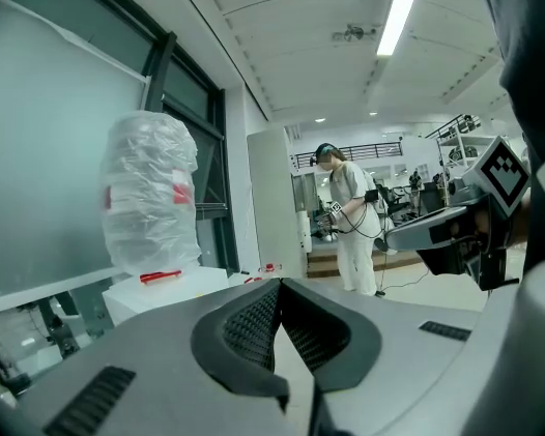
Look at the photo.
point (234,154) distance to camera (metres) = 1.66
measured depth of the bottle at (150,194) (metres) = 0.32
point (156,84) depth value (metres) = 0.71
